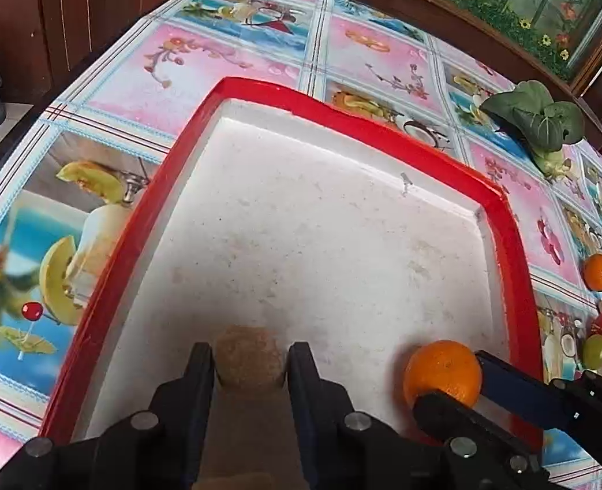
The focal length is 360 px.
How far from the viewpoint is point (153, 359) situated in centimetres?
12.1

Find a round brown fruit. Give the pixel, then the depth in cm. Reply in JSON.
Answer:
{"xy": [249, 365], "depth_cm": 10.5}

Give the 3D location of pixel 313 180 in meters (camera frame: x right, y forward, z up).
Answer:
(0.008, 0.196, 0.036)

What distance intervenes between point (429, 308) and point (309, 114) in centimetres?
12.5

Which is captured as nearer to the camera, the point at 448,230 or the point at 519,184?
the point at 448,230

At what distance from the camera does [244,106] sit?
19.5 centimetres

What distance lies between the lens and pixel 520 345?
0.163 meters

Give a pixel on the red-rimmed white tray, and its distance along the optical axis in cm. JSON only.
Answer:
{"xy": [331, 201], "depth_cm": 19.2}

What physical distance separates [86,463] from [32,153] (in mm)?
153

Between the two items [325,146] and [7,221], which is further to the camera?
[325,146]

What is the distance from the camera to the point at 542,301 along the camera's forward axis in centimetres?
21.9

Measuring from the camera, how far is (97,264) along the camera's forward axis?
0.131m

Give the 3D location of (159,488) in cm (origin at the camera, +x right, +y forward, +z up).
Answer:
(-2.8, 5.8, -5.2)

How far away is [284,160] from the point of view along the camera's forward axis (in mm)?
198

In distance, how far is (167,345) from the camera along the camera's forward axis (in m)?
0.125

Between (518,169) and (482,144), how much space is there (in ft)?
0.168

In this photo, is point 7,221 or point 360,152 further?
point 360,152

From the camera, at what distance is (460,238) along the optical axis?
0.214m

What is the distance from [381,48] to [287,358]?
35.6cm
